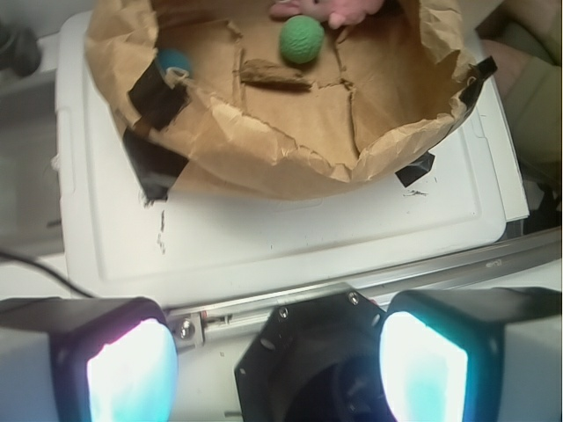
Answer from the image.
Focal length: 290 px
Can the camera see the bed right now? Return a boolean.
False
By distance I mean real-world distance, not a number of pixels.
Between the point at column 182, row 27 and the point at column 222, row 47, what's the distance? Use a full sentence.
Going straight from the point at column 182, row 27 to the point at column 222, row 47 covers 0.042 meters.
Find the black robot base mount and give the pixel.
column 309, row 360
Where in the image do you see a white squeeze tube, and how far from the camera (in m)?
I can't find the white squeeze tube in this picture.
